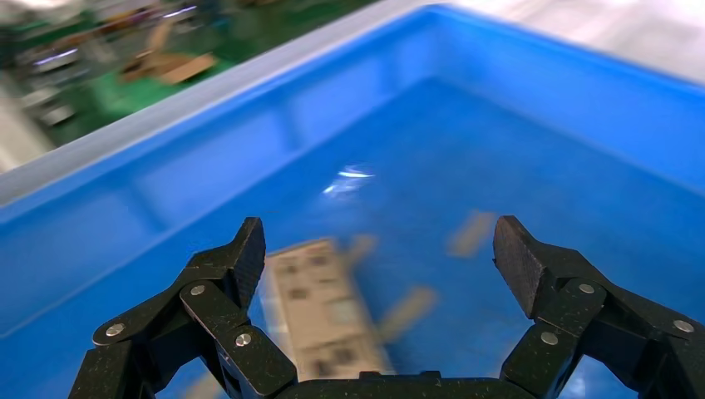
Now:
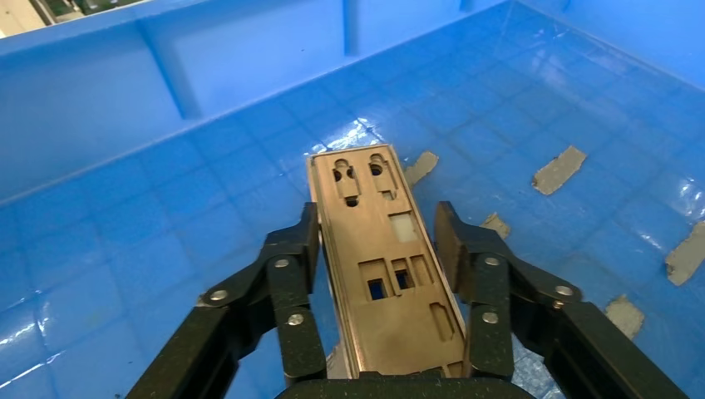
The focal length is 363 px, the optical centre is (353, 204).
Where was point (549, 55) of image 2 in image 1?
[464, 122]
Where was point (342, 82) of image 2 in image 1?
[293, 171]
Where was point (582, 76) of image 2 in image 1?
[492, 137]
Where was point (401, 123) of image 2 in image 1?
[345, 202]
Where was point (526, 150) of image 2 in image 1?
[448, 212]
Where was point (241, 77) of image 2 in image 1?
[207, 185]
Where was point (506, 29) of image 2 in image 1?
[428, 102]
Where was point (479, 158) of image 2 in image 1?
[410, 226]
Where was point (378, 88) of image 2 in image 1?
[324, 172]
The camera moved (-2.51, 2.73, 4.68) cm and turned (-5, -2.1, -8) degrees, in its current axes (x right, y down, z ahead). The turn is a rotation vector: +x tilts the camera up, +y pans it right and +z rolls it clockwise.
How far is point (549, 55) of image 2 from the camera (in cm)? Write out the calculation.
Same point in image 1: (464, 122)
Lens distortion: small
With the camera's turn undone = (464, 122) rotated by (5, 2.1, 8) degrees = (494, 105)
Disparity in x = 494 - 549 = -55 px
Pixels from centre = 494 - 353 = 141 px
Depth = (focal length * move right - pixels from centre * move ahead) / disparity = (363 * (-2.51) - 141 * 4.68) / (-55) = (-911.13 - 659.88) / (-55) = -1571.01 / (-55) = 28.6 cm
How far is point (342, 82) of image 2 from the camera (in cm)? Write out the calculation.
Same point in image 1: (293, 171)
Lens distortion: small
With the camera's turn undone = (293, 171) rotated by (5, 2.1, 8) degrees = (313, 132)
Disparity in y = 132 - 82 = 50 px
Pixels from centre = 132 - 204 = -72 px
Depth = (focal length * move down - pixels from centre * move ahead) / disparity = (363 * 2.73 - (-72) * 4.68) / 50 = (990.99 - (-336.96)) / 50 = 1327.95 / 50 = 26.6 cm
